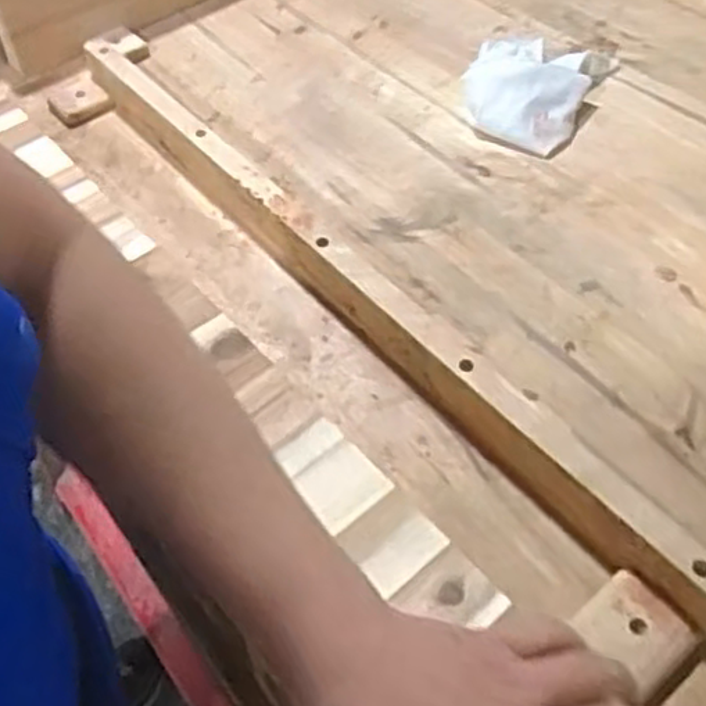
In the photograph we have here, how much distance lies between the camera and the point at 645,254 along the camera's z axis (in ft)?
2.305

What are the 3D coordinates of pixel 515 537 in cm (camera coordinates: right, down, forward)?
(9.4, 10.4, 56.6)

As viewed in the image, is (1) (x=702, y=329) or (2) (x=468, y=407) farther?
(1) (x=702, y=329)

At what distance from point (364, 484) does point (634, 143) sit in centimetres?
44.8

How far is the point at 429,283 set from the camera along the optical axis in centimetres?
68.9

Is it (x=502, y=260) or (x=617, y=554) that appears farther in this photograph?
(x=502, y=260)

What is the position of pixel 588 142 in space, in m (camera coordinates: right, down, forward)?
(0.206, -0.185, 0.781)

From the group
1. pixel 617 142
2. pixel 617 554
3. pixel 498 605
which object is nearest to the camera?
pixel 498 605

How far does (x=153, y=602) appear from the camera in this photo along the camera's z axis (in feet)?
4.422

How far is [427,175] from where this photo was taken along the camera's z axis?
0.760 metres

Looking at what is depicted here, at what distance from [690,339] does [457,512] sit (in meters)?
0.220

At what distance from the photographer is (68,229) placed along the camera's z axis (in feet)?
1.183

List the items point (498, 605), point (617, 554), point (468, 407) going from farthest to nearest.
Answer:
point (468, 407)
point (617, 554)
point (498, 605)

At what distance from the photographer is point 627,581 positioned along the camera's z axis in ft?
1.760

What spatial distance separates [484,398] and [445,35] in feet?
1.552

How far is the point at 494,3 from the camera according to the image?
0.921m

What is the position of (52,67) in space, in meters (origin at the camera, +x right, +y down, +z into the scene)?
(-0.309, -0.291, 0.876)

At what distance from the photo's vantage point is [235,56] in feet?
2.910

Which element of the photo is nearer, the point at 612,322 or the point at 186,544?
the point at 186,544

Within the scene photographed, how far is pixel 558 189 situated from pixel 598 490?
0.301 metres

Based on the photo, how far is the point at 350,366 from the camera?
0.646 meters

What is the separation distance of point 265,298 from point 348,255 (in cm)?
8.1
